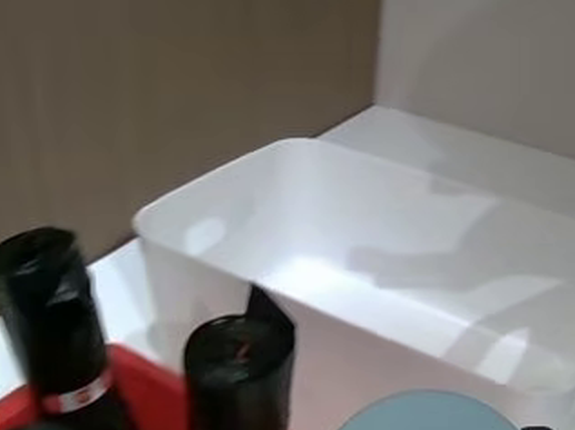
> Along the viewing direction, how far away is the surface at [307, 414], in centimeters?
43.9 centimetres
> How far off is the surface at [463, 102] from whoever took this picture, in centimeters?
91.9 centimetres
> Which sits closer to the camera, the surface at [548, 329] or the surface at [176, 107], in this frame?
the surface at [548, 329]
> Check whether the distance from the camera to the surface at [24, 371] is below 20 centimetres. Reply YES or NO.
NO
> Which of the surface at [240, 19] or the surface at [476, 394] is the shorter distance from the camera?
the surface at [476, 394]
